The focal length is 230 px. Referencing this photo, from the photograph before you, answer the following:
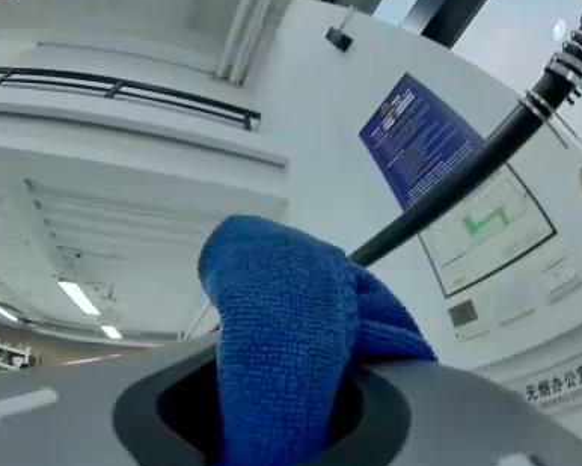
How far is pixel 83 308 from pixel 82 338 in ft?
9.148

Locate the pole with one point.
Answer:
(471,162)

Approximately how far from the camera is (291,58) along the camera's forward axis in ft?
5.220

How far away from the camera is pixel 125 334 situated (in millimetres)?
4192

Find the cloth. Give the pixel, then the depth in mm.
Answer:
(281, 349), 60 mm

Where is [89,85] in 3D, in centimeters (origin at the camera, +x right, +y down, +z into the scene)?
(-183.6, -134.5, 138.3)

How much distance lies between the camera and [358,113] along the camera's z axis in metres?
0.878

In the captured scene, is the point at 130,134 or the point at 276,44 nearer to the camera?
the point at 130,134

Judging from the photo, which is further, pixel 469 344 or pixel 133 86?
pixel 133 86

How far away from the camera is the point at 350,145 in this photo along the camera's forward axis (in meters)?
0.911

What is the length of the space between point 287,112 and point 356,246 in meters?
1.219

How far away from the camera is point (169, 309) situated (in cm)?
356.8

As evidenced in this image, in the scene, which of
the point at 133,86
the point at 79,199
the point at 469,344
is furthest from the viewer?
the point at 133,86

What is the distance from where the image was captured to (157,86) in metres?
1.680

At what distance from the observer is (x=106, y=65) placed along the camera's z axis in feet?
6.001

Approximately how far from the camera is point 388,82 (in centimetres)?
72.7

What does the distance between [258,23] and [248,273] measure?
3.128 m

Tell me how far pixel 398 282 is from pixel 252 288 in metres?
0.709

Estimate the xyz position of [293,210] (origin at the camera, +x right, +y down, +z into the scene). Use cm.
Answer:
(1.4, -13.2, 131.9)
